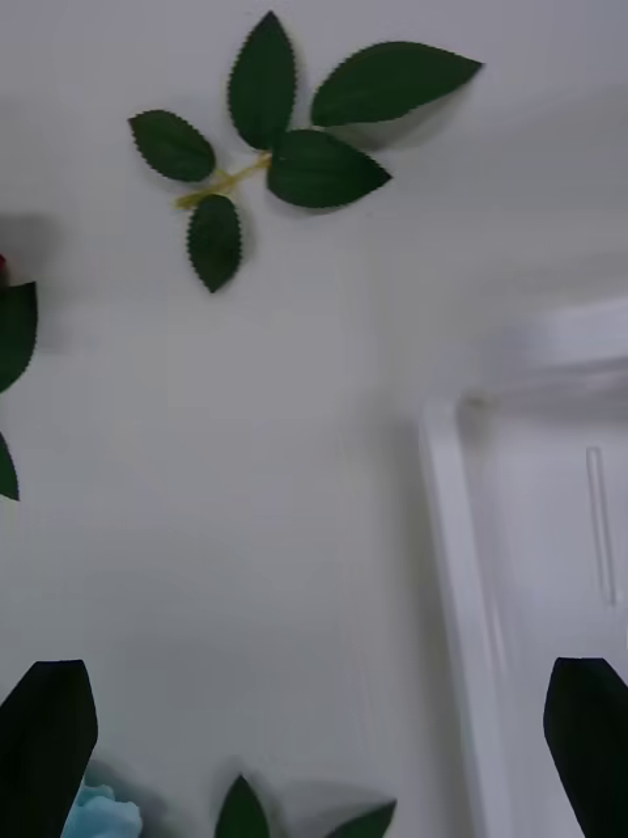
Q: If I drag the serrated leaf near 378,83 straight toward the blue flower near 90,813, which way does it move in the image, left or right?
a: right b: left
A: b: left
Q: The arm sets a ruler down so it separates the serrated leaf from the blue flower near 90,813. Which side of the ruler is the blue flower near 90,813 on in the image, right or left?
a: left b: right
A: a: left
